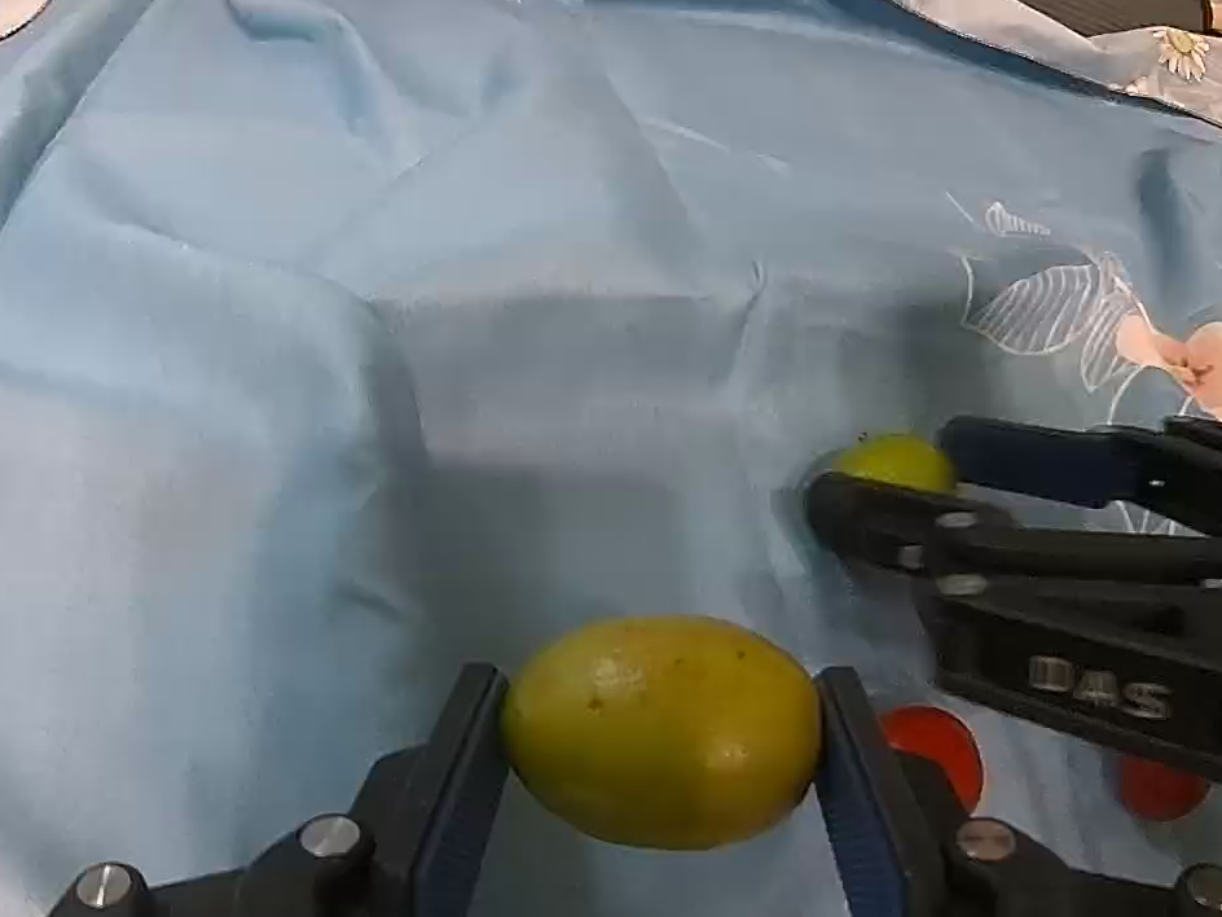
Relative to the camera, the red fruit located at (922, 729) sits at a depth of 0.157 meters.
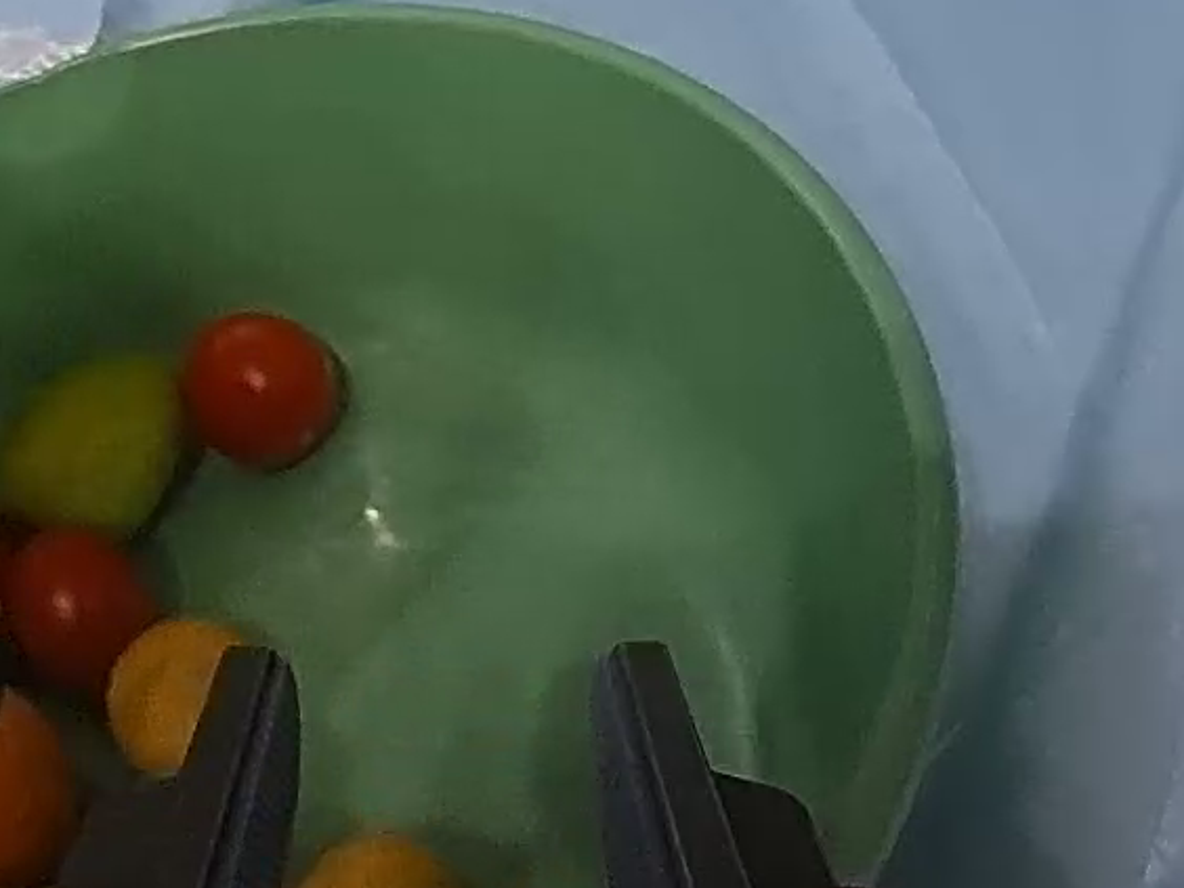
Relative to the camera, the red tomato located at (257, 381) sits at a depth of 0.237 meters.
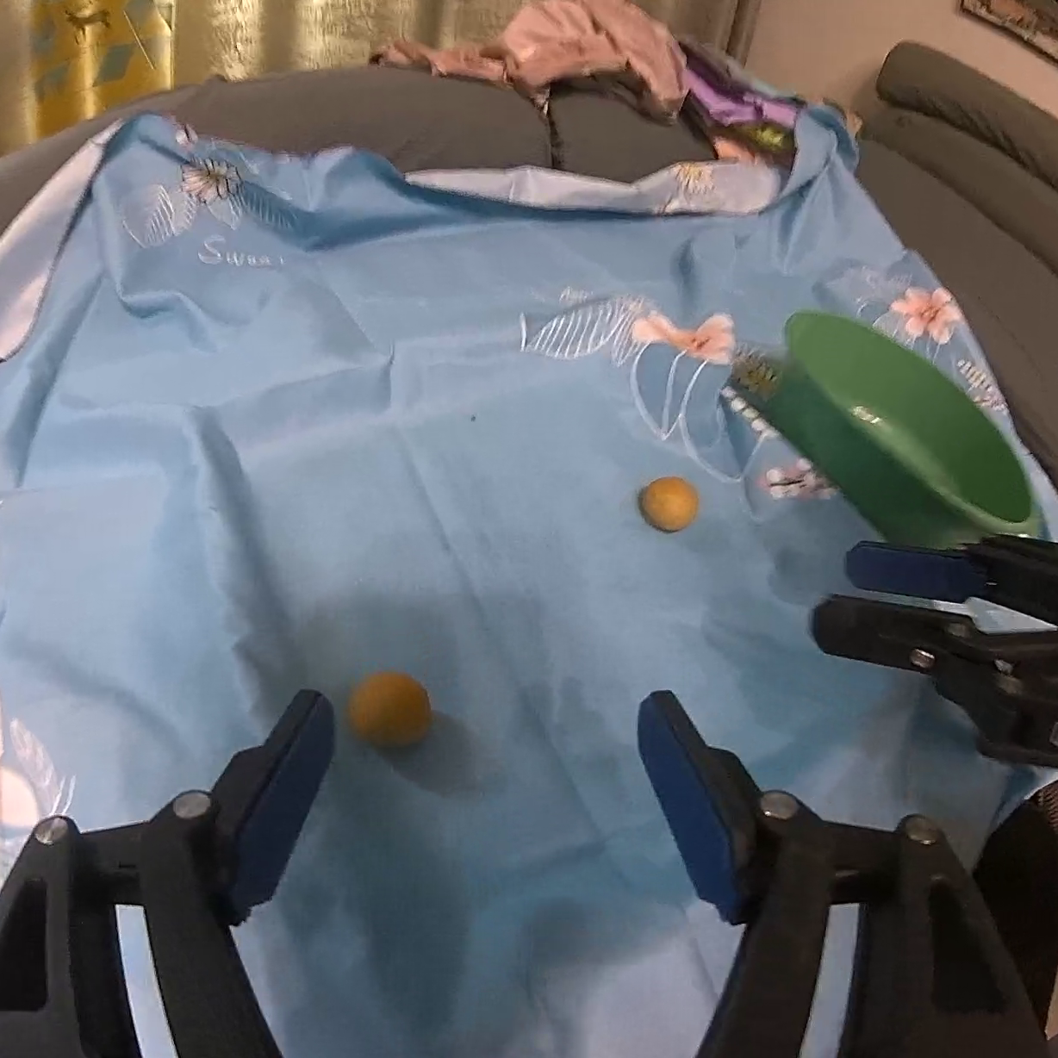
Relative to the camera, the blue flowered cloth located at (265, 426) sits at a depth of 0.237 meters.
